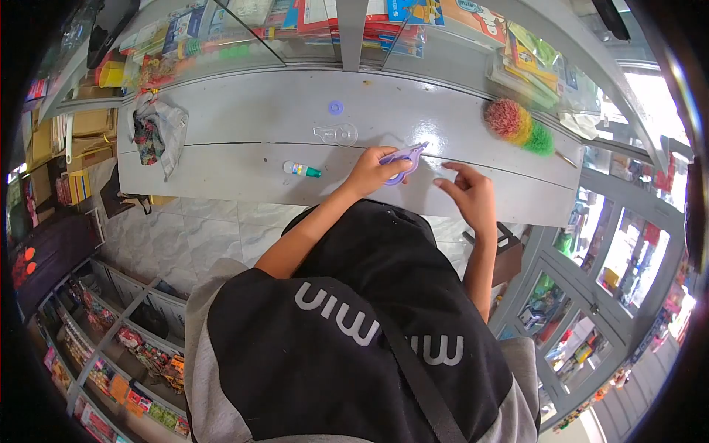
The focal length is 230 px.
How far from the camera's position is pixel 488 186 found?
0.930ft

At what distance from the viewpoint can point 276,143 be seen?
43.8cm

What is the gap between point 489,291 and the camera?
0.31 metres

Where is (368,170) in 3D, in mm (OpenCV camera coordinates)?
(17, -66, 327)

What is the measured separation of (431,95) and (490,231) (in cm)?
30.5

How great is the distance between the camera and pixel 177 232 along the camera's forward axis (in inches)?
55.05

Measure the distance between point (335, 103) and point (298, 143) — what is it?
111 mm

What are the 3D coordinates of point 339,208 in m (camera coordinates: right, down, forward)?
(-0.026, -0.011, 0.338)

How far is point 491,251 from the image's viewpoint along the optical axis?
0.956 feet

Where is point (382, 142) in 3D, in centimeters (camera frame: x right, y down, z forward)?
(5.2, -14.6, 44.1)

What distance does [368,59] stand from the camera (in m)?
0.37

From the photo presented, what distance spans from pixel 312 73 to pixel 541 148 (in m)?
0.57

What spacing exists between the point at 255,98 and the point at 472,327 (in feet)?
1.75

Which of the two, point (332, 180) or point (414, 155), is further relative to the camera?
point (332, 180)

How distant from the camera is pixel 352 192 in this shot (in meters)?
0.34

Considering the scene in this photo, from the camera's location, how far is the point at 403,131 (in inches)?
17.15

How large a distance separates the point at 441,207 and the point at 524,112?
0.30 m

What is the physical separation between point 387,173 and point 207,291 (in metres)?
0.29

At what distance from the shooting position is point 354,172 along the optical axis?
0.34 meters
